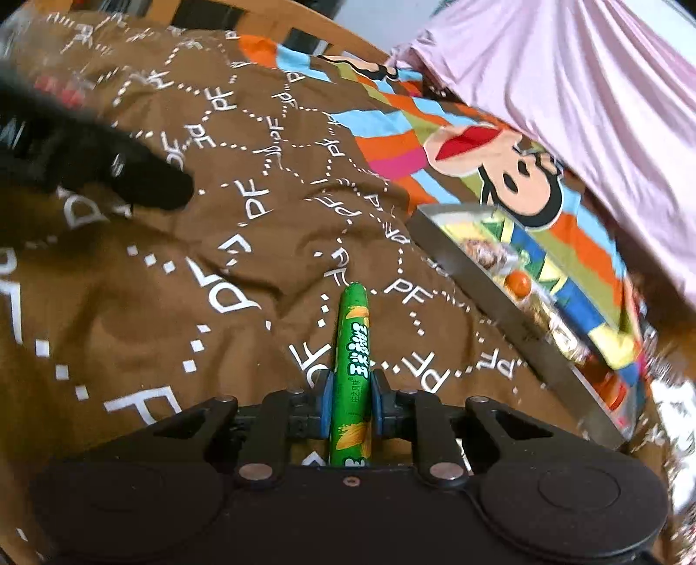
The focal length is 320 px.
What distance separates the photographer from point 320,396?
10.5 cm

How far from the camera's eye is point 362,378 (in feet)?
0.454

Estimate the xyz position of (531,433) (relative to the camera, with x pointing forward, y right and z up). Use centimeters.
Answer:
(6.7, 4.5, -3.3)

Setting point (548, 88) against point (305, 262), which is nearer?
point (305, 262)

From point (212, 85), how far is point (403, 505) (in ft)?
1.144

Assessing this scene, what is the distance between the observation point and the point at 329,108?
38.2 centimetres

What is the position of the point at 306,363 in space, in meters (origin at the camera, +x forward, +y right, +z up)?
(0.168, -0.024, -0.034)

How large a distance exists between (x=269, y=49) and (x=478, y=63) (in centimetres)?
67.6

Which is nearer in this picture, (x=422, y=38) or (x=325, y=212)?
(x=325, y=212)

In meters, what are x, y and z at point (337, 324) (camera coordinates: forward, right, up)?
(0.192, -0.009, -0.015)

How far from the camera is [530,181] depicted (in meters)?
0.569

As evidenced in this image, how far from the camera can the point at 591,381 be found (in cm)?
25.8

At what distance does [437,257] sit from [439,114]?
469mm

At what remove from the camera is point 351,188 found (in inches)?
12.10

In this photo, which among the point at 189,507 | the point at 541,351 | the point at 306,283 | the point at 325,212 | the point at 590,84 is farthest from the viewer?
the point at 590,84

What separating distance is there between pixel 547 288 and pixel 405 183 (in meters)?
0.269

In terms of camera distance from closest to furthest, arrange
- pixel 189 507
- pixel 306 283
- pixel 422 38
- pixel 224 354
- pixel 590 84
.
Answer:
1. pixel 189 507
2. pixel 224 354
3. pixel 306 283
4. pixel 590 84
5. pixel 422 38

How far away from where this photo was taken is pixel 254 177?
210 millimetres

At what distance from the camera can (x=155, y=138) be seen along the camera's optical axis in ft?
0.515

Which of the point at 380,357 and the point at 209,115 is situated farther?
the point at 209,115

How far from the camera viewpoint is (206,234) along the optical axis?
164 millimetres

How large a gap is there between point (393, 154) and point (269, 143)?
0.791 ft

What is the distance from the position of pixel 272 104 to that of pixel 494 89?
0.754m
